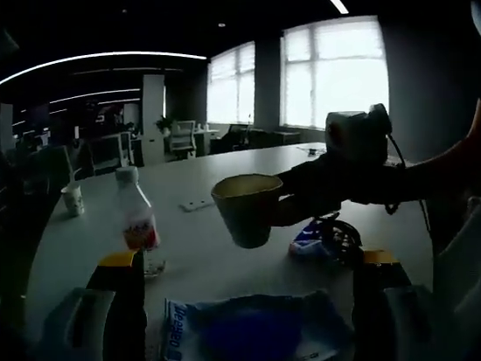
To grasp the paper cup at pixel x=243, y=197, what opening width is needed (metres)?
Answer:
around 0.058 m
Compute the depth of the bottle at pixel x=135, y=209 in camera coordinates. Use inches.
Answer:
around 8.1 in
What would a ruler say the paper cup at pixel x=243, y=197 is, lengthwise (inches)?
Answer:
around 3.4 in
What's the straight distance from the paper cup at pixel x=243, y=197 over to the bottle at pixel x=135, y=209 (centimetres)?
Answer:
around 14.0 cm
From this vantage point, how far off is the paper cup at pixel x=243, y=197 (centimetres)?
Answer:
around 19.0 cm
